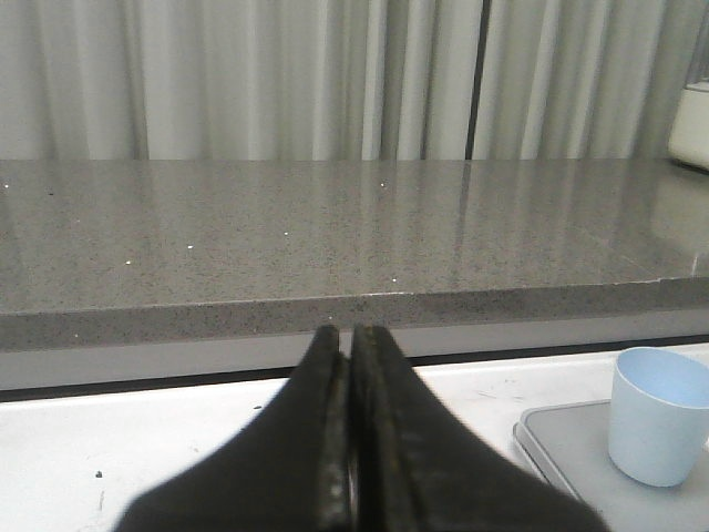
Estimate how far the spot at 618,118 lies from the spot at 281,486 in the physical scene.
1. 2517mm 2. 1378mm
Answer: 2
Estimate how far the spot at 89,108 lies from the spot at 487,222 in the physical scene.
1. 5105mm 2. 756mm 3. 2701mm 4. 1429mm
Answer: 2
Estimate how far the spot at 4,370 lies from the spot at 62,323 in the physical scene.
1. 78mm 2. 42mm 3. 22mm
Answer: 1
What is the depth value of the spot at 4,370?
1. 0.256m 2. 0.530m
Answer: 2
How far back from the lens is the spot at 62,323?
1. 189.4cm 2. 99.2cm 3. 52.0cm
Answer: 3
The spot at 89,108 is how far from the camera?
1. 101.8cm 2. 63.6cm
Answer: 1
